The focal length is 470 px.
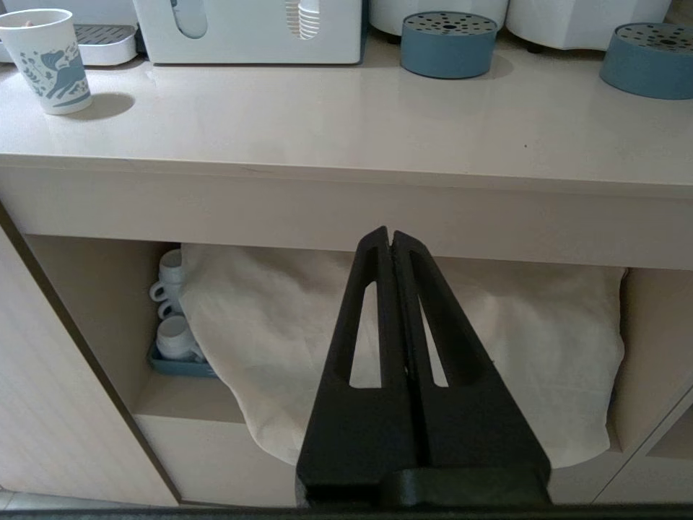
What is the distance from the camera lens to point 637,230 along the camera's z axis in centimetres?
43.6

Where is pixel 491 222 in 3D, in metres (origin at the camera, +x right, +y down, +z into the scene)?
(0.137, -0.036, 0.446)

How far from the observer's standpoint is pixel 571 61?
626mm

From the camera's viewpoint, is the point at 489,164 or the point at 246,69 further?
the point at 246,69

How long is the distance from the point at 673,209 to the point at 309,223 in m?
0.333

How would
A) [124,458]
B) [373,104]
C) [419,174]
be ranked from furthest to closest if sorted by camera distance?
[124,458] → [373,104] → [419,174]

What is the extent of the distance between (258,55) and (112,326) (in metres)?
0.449

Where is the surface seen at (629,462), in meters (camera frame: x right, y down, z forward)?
(0.447, 0.320, 0.734)

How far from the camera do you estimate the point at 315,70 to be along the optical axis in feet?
1.978

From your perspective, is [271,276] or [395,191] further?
[271,276]

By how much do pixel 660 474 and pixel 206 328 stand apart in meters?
0.770

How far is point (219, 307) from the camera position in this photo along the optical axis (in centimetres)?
75.2

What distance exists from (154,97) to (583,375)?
0.711 meters

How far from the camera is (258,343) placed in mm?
753

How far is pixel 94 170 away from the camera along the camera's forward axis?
45.2 cm

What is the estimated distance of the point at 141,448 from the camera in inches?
32.55

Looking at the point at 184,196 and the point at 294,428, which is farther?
the point at 294,428

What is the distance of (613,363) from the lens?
714 mm

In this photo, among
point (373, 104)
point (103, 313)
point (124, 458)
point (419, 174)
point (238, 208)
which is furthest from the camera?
point (124, 458)

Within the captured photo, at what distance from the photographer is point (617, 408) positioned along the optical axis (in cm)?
73.9

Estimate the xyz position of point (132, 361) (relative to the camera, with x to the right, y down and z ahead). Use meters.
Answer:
(-0.353, 0.167, 0.778)

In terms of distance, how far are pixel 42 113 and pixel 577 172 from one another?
0.549m

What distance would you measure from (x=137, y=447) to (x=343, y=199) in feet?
2.133
